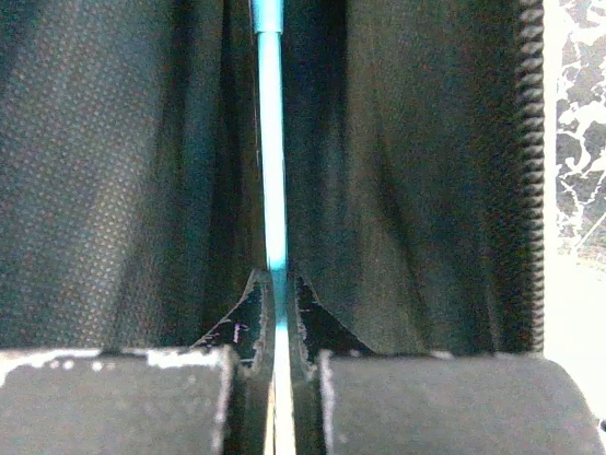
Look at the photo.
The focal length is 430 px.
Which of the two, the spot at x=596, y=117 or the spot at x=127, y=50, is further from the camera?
the spot at x=596, y=117

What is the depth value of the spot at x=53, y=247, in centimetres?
10 centimetres

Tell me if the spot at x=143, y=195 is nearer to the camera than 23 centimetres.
yep

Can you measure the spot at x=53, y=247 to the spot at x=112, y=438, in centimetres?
9 centimetres

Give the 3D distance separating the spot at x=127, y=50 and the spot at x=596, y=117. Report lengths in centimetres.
26 centimetres

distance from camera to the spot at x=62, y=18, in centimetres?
10 centimetres

